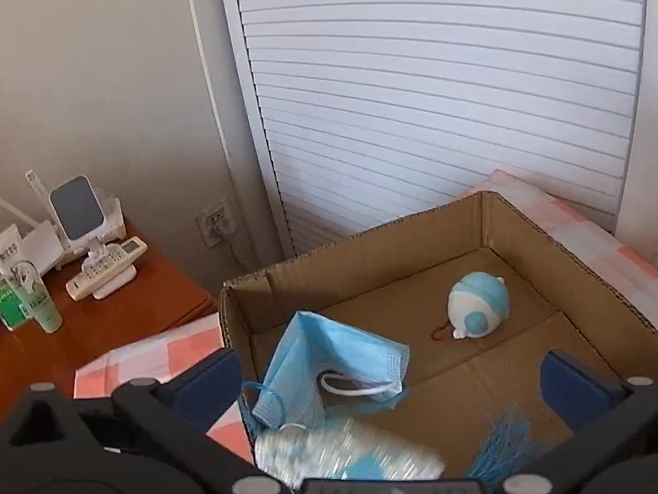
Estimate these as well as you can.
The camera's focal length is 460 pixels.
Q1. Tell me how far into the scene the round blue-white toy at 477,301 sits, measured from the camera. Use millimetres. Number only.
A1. 334

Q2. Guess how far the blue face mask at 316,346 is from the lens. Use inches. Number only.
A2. 12.7

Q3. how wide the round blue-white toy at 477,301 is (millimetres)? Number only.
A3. 47

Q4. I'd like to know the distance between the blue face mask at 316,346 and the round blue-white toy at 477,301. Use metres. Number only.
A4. 0.122

